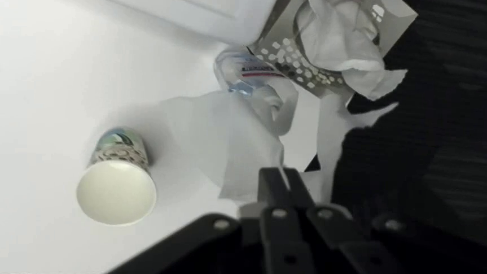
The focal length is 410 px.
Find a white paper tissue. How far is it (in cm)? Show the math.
Position in the image: (337, 29)
Edge pixels: (317, 66), (375, 26)
Size in pixels = sqrt((375 - 317)^2 + (66 - 26)^2) = 70 px
Physical size: about 6.5 cm
Depth = focal length * physical size / size in pixels = 410 * 6.5 / 70 = 38.1 cm
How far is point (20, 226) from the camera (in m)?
0.58
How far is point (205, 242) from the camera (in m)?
0.11
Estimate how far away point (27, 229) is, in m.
0.59
